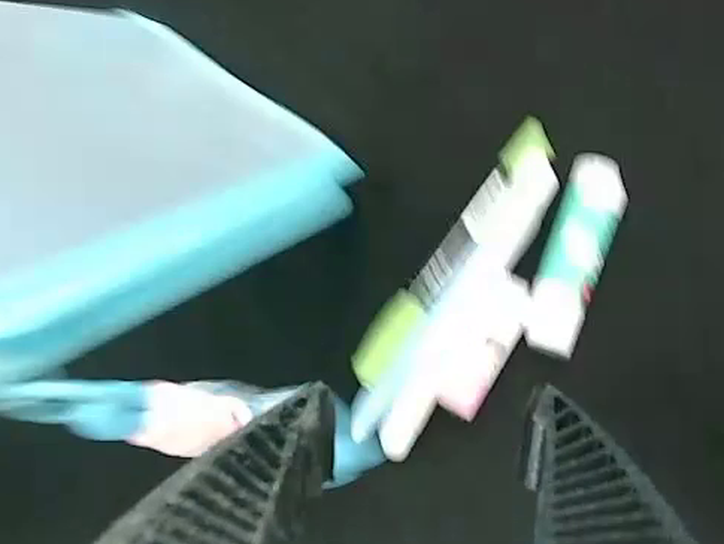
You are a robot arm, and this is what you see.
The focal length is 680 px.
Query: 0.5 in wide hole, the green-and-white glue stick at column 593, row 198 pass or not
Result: No
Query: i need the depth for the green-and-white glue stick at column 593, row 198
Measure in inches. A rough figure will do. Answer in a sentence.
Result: Looking through the camera, the green-and-white glue stick at column 593, row 198 is about 12 in away.
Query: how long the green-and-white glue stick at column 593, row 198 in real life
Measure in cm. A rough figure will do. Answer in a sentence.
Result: The longest visible dimension of the green-and-white glue stick at column 593, row 198 is 9 cm.
